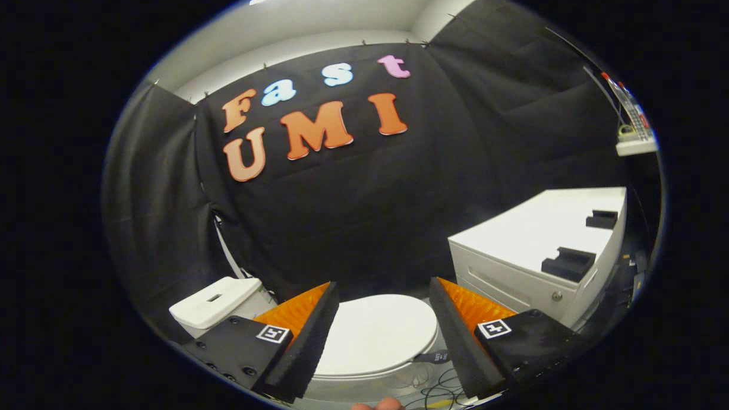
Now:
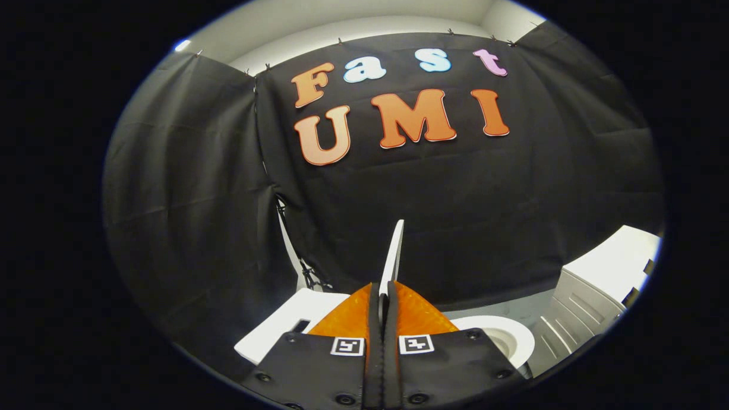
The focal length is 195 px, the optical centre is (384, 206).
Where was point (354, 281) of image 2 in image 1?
[292, 286]
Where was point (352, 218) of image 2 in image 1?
[276, 224]
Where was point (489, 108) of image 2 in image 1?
[385, 110]
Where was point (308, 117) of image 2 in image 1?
[233, 140]
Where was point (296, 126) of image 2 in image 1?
[225, 149]
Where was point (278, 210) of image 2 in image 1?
[216, 224]
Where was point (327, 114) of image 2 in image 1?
[247, 136]
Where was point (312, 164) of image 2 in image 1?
[238, 181]
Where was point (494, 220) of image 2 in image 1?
[400, 211]
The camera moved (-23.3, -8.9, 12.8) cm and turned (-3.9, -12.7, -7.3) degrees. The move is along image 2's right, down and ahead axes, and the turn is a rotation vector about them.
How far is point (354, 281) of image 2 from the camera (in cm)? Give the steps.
Match in image 1: (292, 286)
Lens distortion: too large to triangulate
Depth by eye ≈ 113.0 cm
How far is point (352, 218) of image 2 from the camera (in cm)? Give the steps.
Match in image 1: (276, 224)
Lens distortion: too large to triangulate
Depth by eye ≈ 99.2 cm
